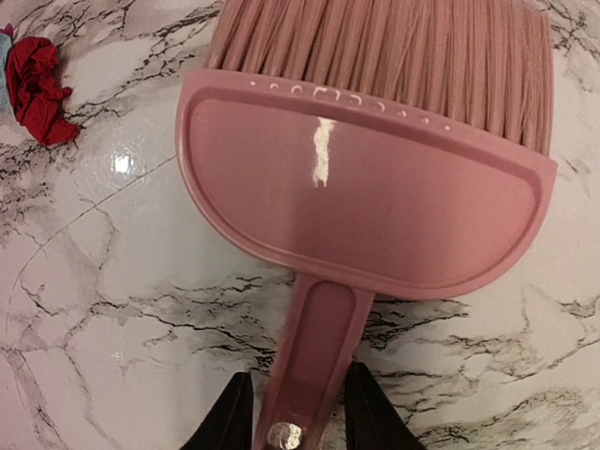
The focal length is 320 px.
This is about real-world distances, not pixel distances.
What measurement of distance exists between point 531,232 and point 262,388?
10.1 cm

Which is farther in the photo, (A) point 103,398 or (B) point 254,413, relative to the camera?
(A) point 103,398

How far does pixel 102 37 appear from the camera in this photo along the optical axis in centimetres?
10.6

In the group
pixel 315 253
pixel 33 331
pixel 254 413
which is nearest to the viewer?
pixel 254 413

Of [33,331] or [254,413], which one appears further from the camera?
[33,331]

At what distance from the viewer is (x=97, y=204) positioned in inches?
4.17

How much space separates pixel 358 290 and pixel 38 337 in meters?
0.14

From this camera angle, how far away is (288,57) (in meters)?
0.09

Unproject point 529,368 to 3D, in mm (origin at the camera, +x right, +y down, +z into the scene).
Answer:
(86, 53, 87)

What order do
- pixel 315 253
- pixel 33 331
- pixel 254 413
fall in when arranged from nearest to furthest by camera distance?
pixel 254 413
pixel 315 253
pixel 33 331

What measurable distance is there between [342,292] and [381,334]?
0.02 metres

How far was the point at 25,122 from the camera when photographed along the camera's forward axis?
98mm

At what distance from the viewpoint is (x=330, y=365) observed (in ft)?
0.30

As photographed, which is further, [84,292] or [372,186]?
[84,292]

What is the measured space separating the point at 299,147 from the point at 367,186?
0.072ft

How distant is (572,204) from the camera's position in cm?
8.4

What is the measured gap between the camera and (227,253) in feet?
0.33

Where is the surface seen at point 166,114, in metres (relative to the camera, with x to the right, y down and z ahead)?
(-0.043, -0.037, 0.102)

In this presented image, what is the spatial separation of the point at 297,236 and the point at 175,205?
4.2cm

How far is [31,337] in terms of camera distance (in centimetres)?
11.4

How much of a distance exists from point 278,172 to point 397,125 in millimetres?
36

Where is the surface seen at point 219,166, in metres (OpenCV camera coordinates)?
(-0.022, -0.017, 0.094)

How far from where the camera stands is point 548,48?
81 mm
